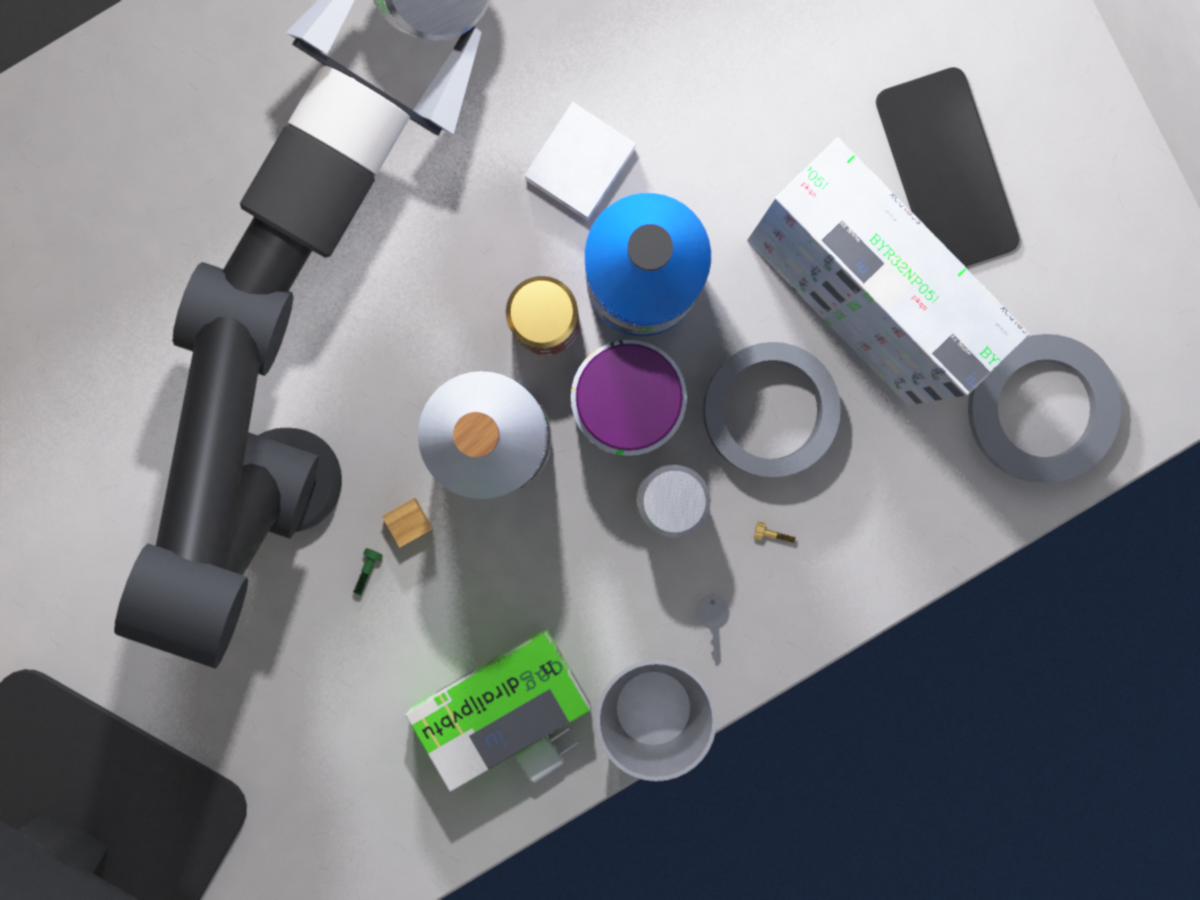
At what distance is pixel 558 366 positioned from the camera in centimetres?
192.9

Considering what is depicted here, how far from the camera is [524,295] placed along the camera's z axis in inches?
70.67

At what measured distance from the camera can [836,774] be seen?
2.82 m

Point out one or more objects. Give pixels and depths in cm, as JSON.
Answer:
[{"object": "bottle", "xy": [646, 263], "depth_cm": 161.8}, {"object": "bolt", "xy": [771, 533], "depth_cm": 191.8}]

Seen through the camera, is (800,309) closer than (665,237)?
No

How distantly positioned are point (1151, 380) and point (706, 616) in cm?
39.5

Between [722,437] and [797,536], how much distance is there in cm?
11.0

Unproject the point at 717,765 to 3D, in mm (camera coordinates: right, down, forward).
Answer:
(135, 362, 2821)

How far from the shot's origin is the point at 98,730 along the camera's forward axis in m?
1.92

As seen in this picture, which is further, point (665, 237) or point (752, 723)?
point (752, 723)

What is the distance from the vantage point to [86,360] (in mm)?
1929

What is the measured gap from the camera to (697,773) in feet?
9.26

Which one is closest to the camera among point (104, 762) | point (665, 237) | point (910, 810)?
point (665, 237)

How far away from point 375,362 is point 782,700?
1035mm

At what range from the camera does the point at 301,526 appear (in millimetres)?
1894

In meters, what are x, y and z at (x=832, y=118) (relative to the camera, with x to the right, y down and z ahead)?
(0.183, -0.260, 1.929)

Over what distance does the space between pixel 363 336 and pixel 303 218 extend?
0.772 ft

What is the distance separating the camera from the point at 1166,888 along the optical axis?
2.82 metres
